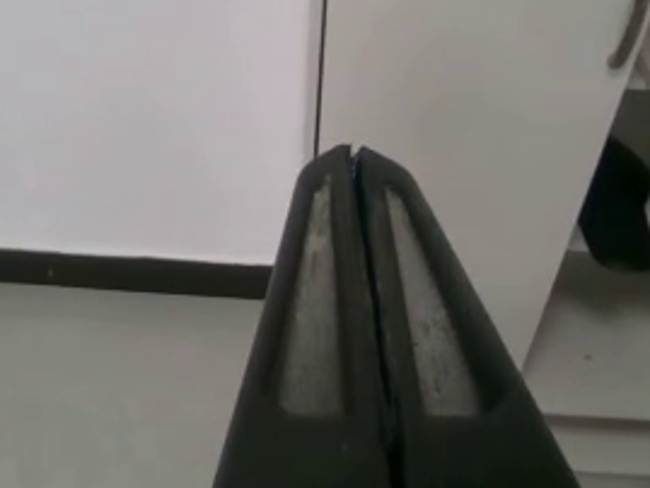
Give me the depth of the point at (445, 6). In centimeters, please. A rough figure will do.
approx. 59 cm
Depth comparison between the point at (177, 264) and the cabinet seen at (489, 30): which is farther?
the point at (177, 264)
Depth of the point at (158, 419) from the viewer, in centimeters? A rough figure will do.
approx. 109 cm
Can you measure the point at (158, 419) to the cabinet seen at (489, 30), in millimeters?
approx. 723 mm
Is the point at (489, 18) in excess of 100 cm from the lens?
no
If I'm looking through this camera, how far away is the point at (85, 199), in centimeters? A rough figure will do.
approx. 112 cm
